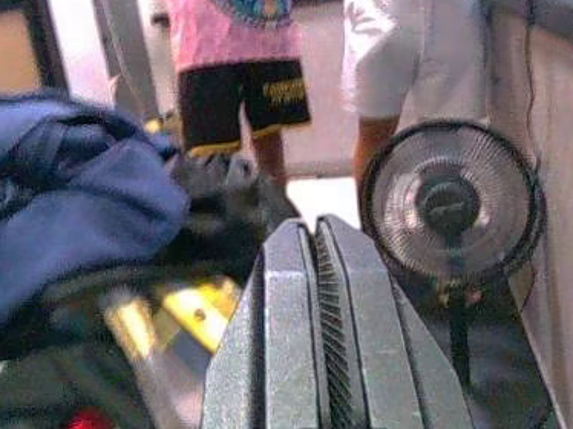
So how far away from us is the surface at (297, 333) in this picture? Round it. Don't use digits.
eight centimetres
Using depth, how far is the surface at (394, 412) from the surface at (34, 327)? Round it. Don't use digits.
thirty-five centimetres
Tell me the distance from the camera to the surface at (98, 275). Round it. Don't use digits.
thirty-seven centimetres
